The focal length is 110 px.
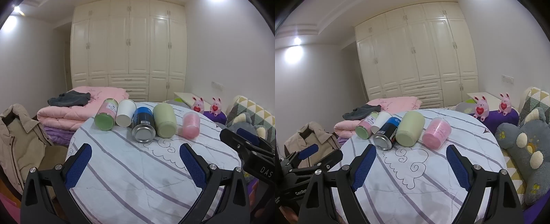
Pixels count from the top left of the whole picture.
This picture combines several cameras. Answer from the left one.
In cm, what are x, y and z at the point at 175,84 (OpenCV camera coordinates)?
(79.1, -56.8, 206.4)

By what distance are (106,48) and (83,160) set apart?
2.075m

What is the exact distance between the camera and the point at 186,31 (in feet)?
5.180

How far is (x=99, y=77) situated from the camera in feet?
6.253

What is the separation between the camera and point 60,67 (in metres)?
2.526

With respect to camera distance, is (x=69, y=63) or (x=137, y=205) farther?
(x=69, y=63)

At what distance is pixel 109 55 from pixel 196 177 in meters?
2.085

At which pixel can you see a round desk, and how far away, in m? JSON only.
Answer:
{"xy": [120, 172], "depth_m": 0.192}

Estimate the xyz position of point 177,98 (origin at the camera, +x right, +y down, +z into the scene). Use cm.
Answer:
(61.5, -21.3, 155.9)

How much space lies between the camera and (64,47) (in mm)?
2437

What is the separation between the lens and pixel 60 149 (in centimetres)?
55.6

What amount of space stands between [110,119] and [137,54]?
1.823 meters

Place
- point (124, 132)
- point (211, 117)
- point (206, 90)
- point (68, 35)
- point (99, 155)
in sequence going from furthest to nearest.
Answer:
point (68, 35) → point (206, 90) → point (211, 117) → point (124, 132) → point (99, 155)

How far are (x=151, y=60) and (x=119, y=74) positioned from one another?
0.668m

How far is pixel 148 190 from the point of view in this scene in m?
0.156

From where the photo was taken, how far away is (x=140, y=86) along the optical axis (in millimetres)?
2040

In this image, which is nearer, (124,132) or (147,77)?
(124,132)

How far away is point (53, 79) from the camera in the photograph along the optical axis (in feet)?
7.501
